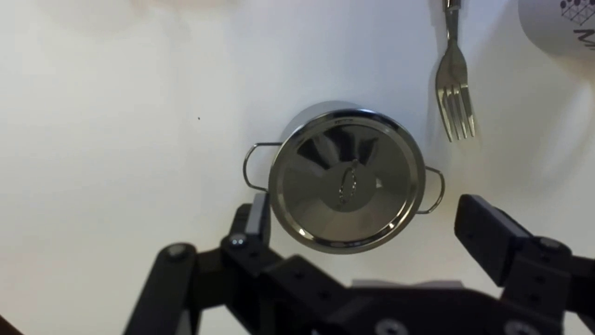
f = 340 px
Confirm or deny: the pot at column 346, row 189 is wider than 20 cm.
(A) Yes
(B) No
(B) No

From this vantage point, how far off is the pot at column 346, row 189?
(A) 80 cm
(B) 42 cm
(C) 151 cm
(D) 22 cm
(D) 22 cm

